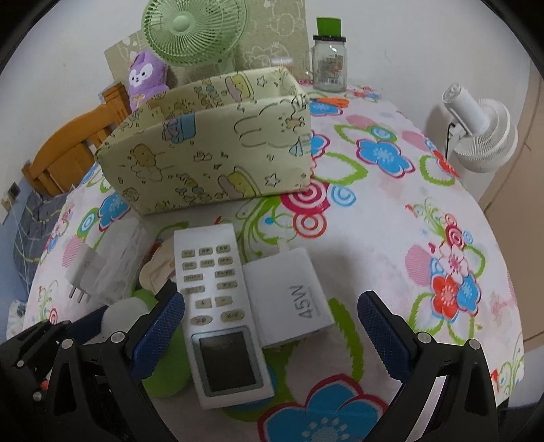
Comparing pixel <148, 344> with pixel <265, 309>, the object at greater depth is pixel <265, 309>.
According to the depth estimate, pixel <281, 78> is 21.3 cm from the camera.
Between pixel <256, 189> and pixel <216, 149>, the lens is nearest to pixel <216, 149>.
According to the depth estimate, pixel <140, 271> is 16.0 cm from the camera.
